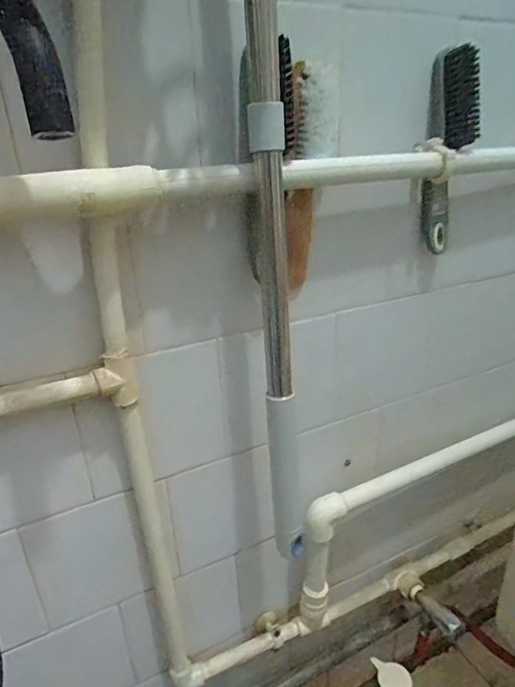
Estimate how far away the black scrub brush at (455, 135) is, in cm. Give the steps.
Opposite edges: (461, 44), (443, 252)
Real size across the line of sight: about 23.3 cm
Apparent size = sqrt((461 - 443)^2 + (252 - 44)^2) = 209 px
Focal length: about 460 px
Depth = focal length * real size / apparent size = 460 * 23.3 / 209 = 51.3 cm
